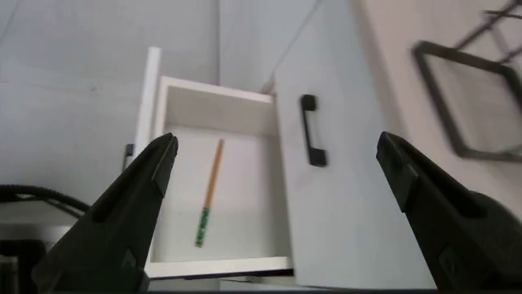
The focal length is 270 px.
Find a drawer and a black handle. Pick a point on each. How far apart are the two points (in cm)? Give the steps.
Drawer: pixel (205, 113), depth: about 54.7 cm
Black handle: pixel (308, 105), depth: about 34.8 cm
Difference across the image: about 17.4 cm
Depth difference = 54.7 - 34.8 = 19.9 cm
Total distance = sqrt(difference across the image^2 + depth difference^2) = sqrt(17.4^2 + 19.9^2) = 26.4 cm
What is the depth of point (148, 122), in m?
0.377
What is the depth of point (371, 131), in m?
0.259
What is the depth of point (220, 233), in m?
0.514
